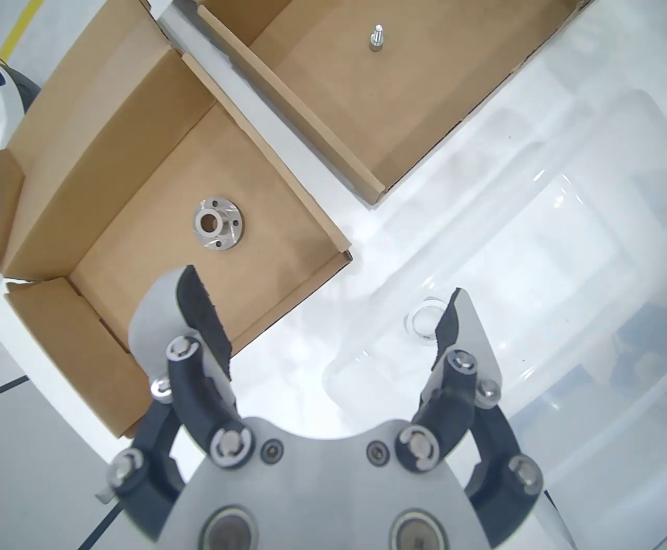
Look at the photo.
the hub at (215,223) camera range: 10 inches
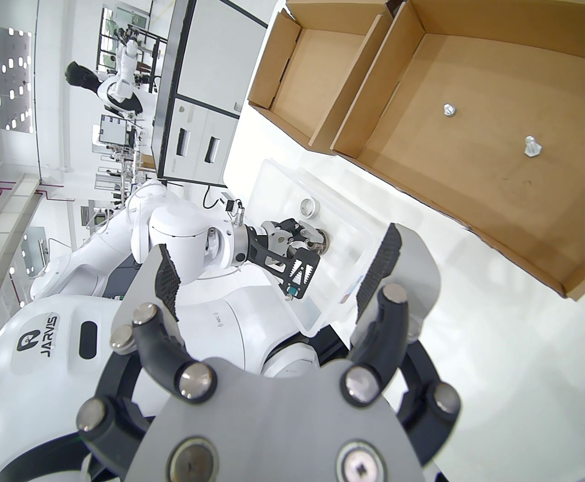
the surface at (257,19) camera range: 30 inches
